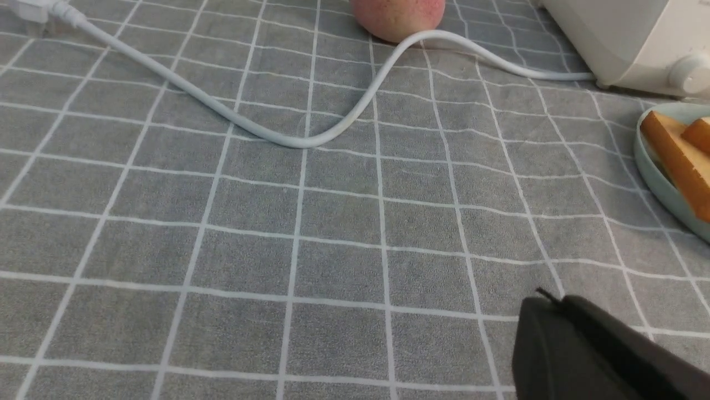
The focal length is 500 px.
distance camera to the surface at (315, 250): 25.5 cm
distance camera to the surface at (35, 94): 28.2 cm
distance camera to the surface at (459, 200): 31.5 cm
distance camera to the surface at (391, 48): 43.0 cm
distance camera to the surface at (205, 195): 26.3 cm
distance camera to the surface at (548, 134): 39.5 cm
